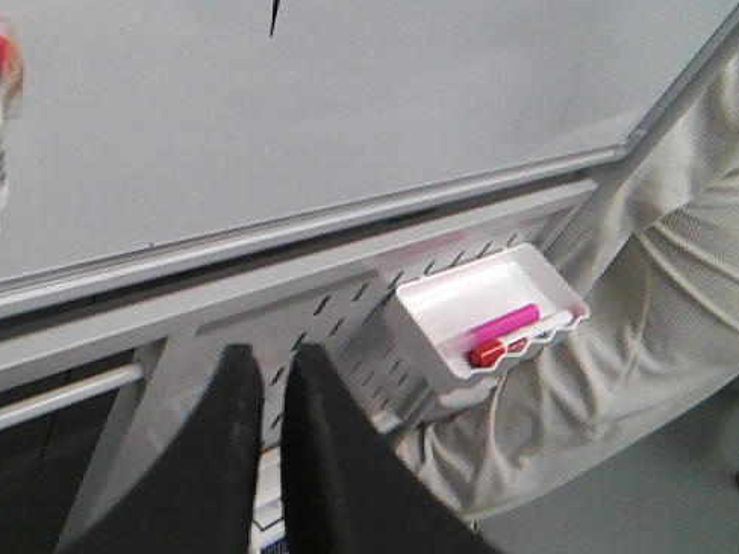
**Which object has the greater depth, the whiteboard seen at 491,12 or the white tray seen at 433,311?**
white tray

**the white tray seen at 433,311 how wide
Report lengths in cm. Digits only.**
10.0

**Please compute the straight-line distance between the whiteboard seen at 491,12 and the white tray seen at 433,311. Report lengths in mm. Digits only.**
305

